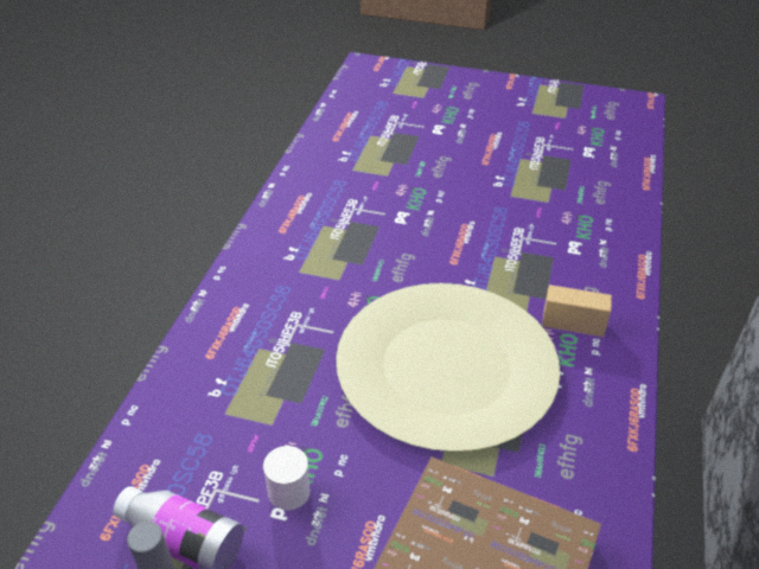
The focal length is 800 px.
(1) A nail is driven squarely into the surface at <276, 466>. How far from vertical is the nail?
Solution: 0 degrees
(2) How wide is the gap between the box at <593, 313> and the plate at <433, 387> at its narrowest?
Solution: 1 centimetre
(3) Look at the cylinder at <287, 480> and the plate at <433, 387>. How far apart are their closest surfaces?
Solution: 9 centimetres
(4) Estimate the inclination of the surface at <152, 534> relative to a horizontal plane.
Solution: 0 degrees
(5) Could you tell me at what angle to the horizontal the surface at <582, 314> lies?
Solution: 90 degrees
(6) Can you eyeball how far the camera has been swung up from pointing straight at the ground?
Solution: 47 degrees
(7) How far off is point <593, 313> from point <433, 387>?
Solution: 21 centimetres
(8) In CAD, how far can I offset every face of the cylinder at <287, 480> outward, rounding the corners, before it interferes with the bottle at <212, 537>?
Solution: 4 centimetres
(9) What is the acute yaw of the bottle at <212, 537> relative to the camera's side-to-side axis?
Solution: 25 degrees
